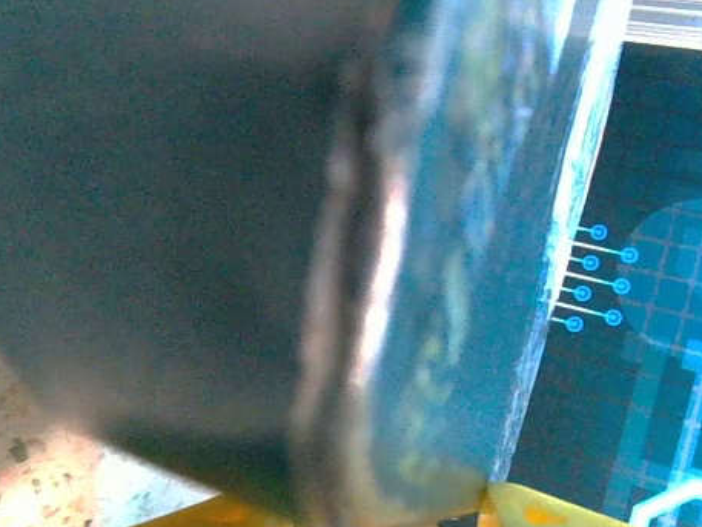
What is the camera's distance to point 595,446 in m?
0.649

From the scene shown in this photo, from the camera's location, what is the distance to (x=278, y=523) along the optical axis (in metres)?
0.076

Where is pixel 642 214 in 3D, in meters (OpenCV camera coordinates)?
(0.336, -0.056, 0.675)

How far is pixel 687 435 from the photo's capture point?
0.621m

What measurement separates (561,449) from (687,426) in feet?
0.445

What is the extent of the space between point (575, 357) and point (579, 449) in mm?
104

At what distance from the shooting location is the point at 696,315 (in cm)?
63.9

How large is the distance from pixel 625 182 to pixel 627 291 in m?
0.128

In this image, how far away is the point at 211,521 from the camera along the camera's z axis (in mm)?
75

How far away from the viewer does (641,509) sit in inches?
24.54

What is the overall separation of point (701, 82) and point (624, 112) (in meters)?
0.088

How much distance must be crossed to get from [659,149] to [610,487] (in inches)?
15.30

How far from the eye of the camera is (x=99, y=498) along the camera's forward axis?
0.400ft

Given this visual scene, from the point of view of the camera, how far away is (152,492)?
0.457 feet

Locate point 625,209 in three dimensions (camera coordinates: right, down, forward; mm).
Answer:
(319, -62, 682)

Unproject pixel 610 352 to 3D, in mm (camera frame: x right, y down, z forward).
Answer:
(295, 101, 661)

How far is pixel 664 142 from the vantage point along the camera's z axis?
68.0cm
